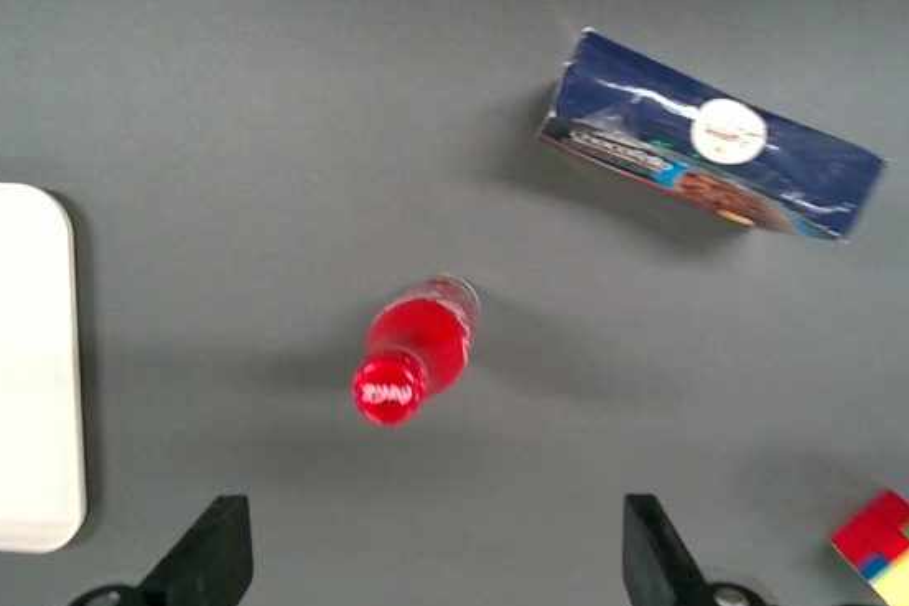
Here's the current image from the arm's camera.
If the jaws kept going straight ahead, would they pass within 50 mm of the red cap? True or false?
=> True
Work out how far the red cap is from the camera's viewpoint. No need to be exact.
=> 253 mm
